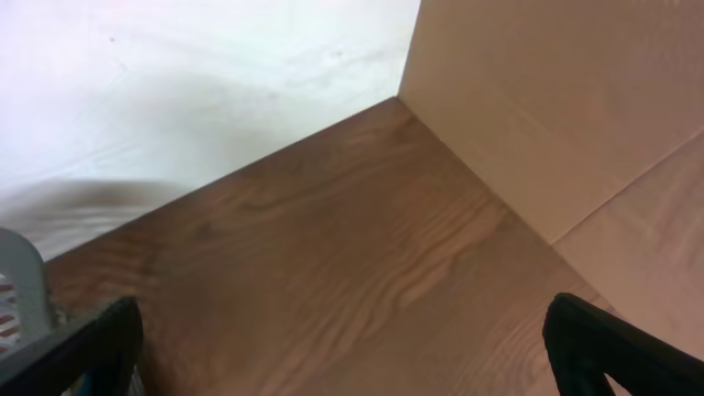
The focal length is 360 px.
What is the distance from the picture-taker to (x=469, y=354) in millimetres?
499

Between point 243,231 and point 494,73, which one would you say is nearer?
point 494,73

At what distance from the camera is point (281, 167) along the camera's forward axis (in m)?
0.649

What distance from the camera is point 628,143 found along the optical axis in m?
0.420

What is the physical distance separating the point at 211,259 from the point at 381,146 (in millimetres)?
362

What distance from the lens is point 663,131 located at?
1.261 ft

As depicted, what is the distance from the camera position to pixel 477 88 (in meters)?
0.569

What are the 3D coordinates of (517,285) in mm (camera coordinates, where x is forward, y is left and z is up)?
(557, -265, -140)

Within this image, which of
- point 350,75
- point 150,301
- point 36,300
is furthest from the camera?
point 350,75

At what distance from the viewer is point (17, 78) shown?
34.0 cm

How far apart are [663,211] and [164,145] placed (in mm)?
651

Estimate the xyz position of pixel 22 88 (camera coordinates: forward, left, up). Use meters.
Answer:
(0.349, 0.322, 0.106)

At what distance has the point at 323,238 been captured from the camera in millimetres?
581

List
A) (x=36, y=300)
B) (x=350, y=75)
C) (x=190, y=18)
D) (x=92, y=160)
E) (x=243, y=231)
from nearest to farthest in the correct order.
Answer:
(x=36, y=300) → (x=190, y=18) → (x=92, y=160) → (x=243, y=231) → (x=350, y=75)

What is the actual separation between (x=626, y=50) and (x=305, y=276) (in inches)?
19.21

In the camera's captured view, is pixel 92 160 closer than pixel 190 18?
No

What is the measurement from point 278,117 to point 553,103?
0.413 m

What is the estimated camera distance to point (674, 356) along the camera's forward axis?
64mm

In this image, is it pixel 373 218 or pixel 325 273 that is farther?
pixel 373 218

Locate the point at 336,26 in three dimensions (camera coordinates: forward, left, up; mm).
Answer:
(526, 19, 251)

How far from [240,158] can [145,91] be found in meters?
0.212

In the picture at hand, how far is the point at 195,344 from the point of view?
484 mm

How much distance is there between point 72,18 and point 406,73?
0.528 meters
